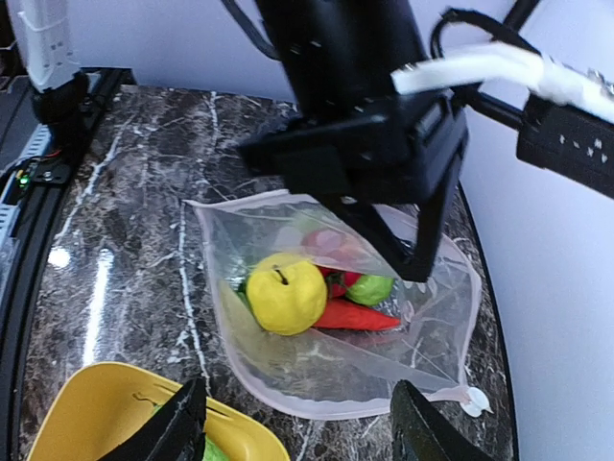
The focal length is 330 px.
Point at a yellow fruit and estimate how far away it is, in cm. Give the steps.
Position in the image: (286, 287)
Opposite edges: (252, 310), (321, 276)
Size in the image = sqrt((321 - 252)^2 + (310 - 276)^2) = 77 px
True size: about 7.1 cm
Distance = focal length * true size / size in the image = 330 * 7.1 / 77 = 30.4 cm
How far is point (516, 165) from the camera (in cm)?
51.2
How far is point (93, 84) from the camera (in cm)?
52.5
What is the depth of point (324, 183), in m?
0.10
